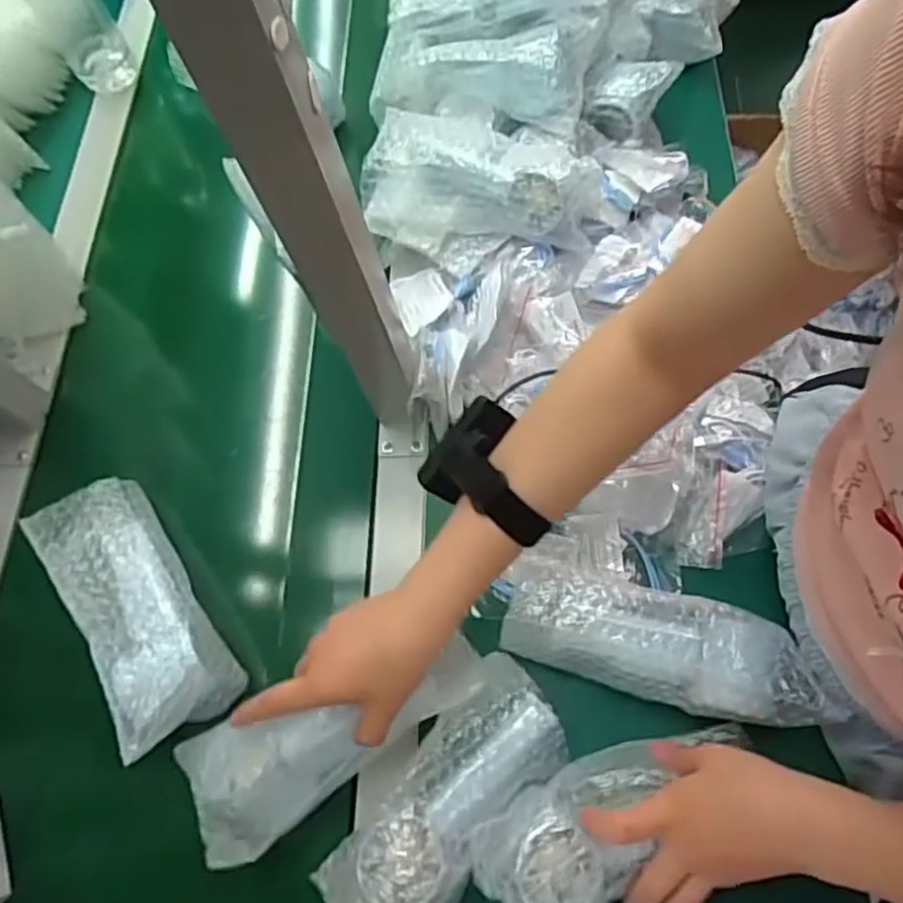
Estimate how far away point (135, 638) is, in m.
0.486
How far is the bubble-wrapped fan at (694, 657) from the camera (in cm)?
46.8
